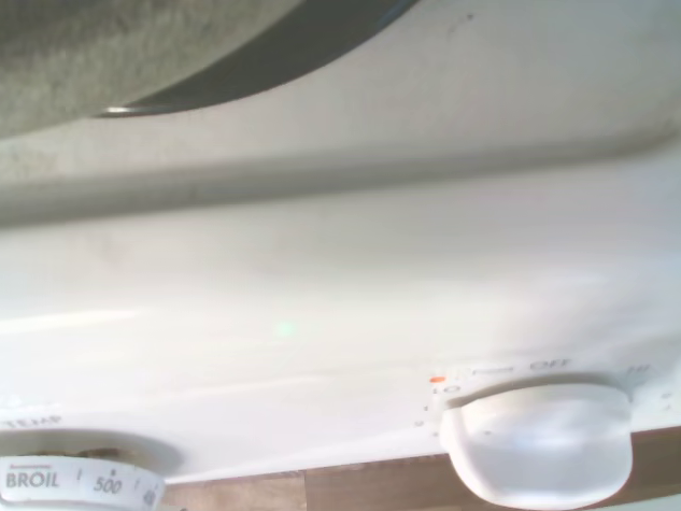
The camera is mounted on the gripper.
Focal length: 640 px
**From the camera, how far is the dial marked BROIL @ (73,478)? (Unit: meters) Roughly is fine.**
0.15 m

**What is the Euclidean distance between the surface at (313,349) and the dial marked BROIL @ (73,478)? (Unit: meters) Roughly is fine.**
0.07 m

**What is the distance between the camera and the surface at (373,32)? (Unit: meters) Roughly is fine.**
0.13 m

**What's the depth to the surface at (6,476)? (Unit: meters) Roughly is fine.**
0.15 m

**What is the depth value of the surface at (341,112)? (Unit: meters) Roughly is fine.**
0.13 m

